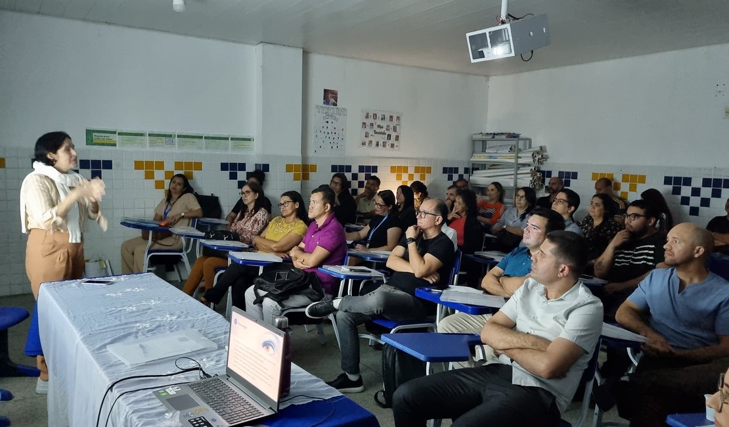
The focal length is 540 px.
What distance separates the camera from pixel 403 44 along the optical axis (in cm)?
594

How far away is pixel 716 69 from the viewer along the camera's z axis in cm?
545

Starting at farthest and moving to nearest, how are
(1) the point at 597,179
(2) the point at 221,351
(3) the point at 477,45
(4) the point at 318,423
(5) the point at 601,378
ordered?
(1) the point at 597,179, (3) the point at 477,45, (5) the point at 601,378, (2) the point at 221,351, (4) the point at 318,423

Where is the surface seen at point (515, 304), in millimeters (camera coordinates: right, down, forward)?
(663, 398, 2354)

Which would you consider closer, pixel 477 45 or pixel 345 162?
pixel 477 45

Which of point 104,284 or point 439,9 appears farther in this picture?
point 439,9

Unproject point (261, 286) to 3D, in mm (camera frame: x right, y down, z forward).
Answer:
(-679, 476, 3529)

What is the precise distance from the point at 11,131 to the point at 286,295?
3.39 metres

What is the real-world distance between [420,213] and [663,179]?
386 cm

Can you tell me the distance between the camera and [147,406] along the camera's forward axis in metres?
1.49

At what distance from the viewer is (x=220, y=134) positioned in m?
6.01

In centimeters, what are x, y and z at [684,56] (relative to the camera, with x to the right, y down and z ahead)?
(338, -166, 568)

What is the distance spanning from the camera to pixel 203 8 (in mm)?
4633

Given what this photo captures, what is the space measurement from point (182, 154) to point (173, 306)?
3711 mm

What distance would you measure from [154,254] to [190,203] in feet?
2.20

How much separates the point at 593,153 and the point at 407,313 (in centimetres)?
447

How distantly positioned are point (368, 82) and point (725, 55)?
3887mm

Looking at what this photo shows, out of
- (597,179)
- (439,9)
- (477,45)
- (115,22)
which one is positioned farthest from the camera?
(597,179)

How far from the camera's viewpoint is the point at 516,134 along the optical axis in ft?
24.2

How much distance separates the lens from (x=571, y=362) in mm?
2000

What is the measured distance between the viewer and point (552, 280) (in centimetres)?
223

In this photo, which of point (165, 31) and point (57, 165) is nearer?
point (57, 165)

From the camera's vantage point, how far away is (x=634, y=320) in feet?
8.47
